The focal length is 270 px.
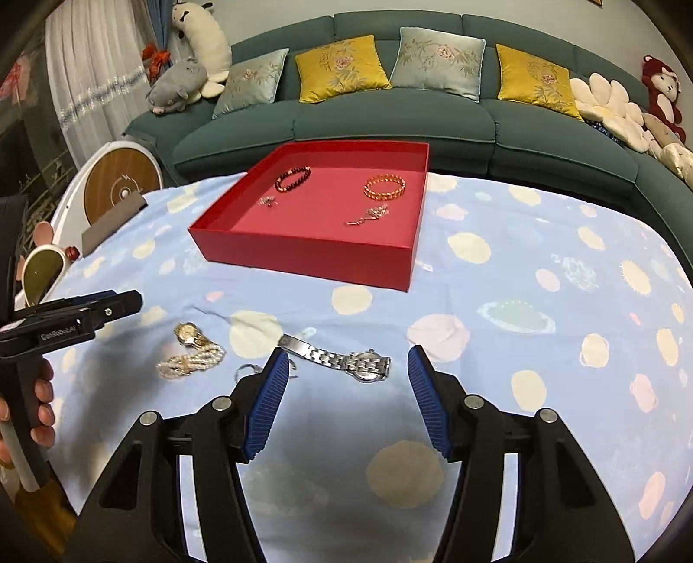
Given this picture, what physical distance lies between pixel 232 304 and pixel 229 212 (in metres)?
0.143

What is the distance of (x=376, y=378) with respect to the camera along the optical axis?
0.573ft

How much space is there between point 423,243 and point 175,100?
1.416m

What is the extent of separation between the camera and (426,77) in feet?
2.862

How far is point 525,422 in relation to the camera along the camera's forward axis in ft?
0.203

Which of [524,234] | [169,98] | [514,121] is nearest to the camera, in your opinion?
[524,234]

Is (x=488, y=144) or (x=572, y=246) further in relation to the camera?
(x=488, y=144)

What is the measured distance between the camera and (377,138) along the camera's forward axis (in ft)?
2.541

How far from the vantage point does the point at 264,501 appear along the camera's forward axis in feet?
0.395

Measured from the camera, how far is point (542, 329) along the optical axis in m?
0.176

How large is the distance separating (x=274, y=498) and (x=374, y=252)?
18.9 cm

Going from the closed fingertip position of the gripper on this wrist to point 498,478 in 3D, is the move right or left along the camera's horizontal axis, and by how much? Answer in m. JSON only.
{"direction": "right", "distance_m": 0.035}

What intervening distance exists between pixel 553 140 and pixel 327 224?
867 mm

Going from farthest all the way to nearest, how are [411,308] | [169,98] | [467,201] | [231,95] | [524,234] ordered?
[231,95], [169,98], [467,201], [524,234], [411,308]

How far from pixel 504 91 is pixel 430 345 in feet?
4.046

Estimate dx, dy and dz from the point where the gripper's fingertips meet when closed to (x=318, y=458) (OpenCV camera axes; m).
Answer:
(-0.019, 0.076, 0.012)

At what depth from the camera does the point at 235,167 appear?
998mm

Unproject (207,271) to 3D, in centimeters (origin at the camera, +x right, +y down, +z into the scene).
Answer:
(-16.1, -1.1, 27.9)

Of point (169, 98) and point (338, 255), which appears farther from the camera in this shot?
point (169, 98)

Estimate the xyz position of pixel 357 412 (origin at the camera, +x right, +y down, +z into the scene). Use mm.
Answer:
(7, 86, 161)

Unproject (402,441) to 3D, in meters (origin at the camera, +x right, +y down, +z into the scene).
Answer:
(0.035, 0.100, 0.143)

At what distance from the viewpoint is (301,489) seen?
0.127 meters

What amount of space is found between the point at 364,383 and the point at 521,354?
0.403 feet

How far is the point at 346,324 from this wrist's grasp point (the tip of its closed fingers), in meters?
0.079

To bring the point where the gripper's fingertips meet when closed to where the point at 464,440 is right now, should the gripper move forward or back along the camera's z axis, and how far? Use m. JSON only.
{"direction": "back", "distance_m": 0.070}

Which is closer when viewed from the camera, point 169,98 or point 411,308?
point 411,308

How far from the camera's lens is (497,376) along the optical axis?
159mm
